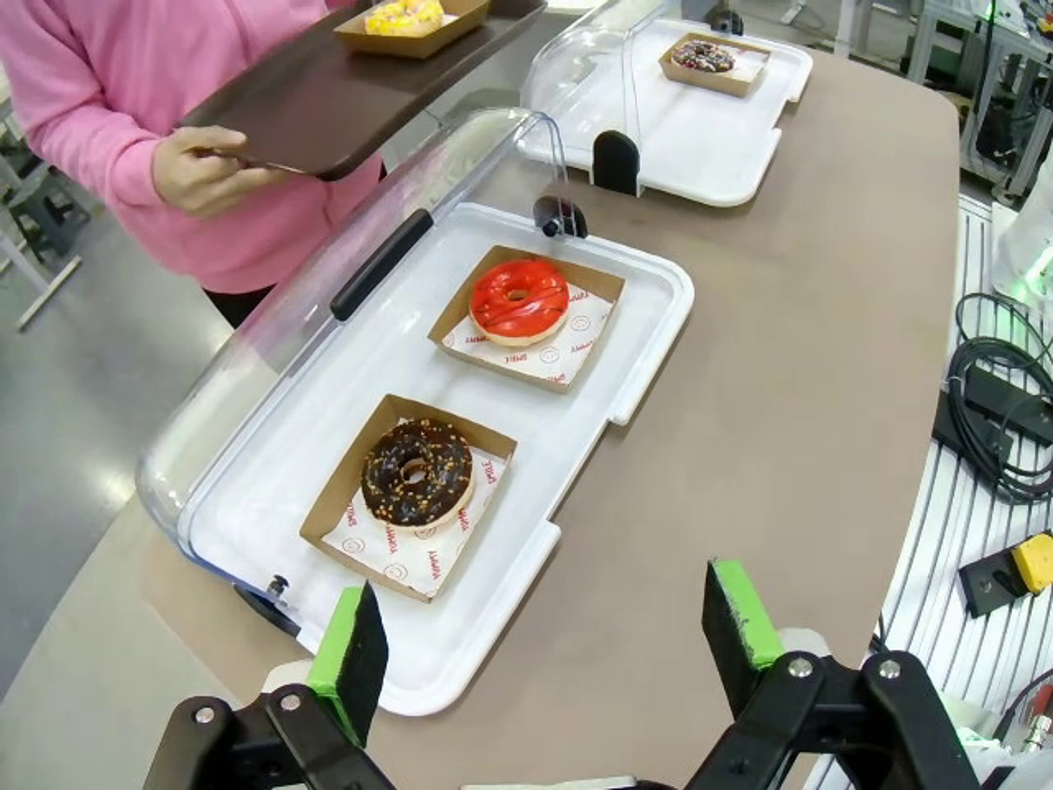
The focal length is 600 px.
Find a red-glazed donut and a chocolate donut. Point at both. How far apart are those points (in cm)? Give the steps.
Red-glazed donut: pixel (520, 297), depth ≈ 54.1 cm
Chocolate donut: pixel (418, 468), depth ≈ 46.1 cm
Gap in the image plane ≈ 16.9 cm
Depth gap = 54.1 - 46.1 = 8.0 cm
Distance = √(gap in the image plane² + depth gap²) = √(16.9² + 8.0²) = 18.7 cm
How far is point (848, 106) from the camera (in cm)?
71.2
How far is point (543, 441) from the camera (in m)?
0.486
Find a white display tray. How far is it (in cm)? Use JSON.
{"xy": [242, 517], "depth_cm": 49.2}
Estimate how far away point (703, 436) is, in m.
0.480
